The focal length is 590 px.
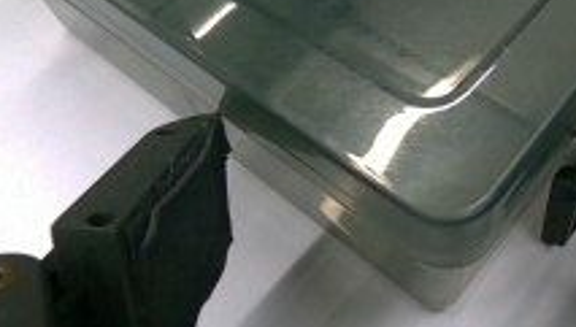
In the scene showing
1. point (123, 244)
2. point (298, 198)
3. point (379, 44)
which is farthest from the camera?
point (298, 198)

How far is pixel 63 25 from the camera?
0.171m

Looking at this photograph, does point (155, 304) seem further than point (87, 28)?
No

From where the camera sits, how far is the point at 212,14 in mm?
100

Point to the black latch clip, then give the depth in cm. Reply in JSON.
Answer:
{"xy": [574, 195], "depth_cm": 8.6}

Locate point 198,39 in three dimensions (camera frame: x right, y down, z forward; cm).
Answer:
(-1.4, -2.0, 9.8)

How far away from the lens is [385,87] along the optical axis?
0.280 feet

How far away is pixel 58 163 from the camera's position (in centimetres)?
14.6

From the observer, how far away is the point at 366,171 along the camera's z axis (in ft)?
0.260

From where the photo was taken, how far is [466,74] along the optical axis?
0.275ft

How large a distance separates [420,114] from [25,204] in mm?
97

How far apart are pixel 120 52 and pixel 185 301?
79mm

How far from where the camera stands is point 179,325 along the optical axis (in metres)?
0.075

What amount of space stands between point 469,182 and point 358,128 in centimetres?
1.8

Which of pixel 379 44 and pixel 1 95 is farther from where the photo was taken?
pixel 1 95

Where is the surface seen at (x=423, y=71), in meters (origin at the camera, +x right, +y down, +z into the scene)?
(0.020, -0.014, 0.086)

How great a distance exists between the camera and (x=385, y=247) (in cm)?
10.1

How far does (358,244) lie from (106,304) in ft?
0.187
